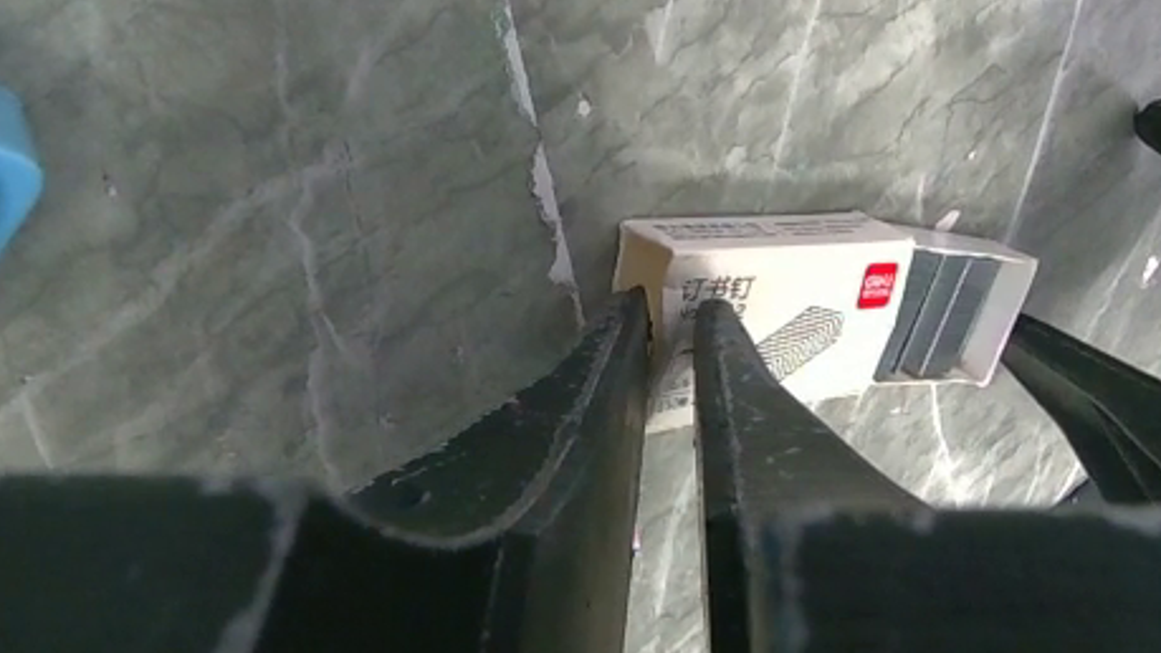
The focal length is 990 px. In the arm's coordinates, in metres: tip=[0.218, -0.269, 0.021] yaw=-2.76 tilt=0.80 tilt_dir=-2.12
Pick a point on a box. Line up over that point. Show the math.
Box: at (810, 282)
Where the gripper would land: (670, 316)
Error right in the picture ~ 0.024 m
Error up in the picture ~ -0.001 m
Picture right, in the arm's axes = (cos(yaw), sin(yaw)) = (cos(-2.76), sin(-2.76)) = (-0.928, -0.372)
Picture up, in the arm's axes = (-sin(yaw), cos(yaw)) = (0.372, -0.928)
Move = error right * picture right + error up * picture up = 0.024 * (-0.928, -0.372) + (-0.001) * (0.372, -0.928) = (-0.023, -0.008) m
Target = tip + move = (0.218, -0.269) + (-0.023, -0.008) = (0.195, -0.277) m
Length of the move = sqrt((-0.023)**2 + (-0.008)**2) = 0.024 m
Lined up to begin with (within 0.02 m)? 0.024 >= 0.02, so no
